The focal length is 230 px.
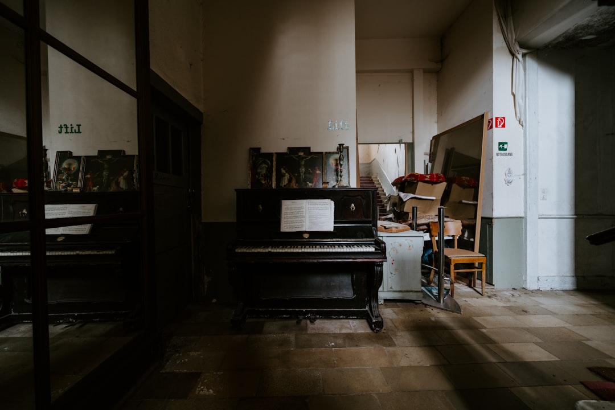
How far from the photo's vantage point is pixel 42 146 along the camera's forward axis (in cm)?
119

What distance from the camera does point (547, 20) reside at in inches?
118

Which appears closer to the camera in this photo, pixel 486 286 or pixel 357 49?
pixel 486 286

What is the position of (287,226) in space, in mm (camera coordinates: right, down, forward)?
(-211, 235, 2486)

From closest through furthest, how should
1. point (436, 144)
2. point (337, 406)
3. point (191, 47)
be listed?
point (337, 406), point (191, 47), point (436, 144)

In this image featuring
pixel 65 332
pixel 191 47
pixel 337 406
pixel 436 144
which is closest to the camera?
pixel 337 406

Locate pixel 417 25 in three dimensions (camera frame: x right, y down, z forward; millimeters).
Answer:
(2174, -3563, 4598)

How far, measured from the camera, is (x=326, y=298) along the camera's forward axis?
8.39 feet

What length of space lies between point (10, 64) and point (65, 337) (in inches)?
73.6

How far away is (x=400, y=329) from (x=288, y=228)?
5.12ft

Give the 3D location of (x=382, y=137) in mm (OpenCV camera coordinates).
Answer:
(1686, -1519, 5219)

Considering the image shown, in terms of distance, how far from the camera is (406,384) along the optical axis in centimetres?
168

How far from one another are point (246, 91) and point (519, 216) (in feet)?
14.5

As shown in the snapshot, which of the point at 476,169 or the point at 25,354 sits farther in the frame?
the point at 476,169

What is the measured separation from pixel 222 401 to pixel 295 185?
214cm

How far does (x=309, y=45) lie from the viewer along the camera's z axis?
3.08m

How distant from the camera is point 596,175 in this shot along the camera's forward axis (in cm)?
346

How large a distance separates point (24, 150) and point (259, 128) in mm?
2224

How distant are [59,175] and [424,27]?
20.0ft

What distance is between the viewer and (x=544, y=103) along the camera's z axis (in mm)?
3506

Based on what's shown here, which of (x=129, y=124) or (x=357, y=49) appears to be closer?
(x=129, y=124)

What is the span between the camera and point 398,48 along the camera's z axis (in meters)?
5.02

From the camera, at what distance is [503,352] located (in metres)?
2.04
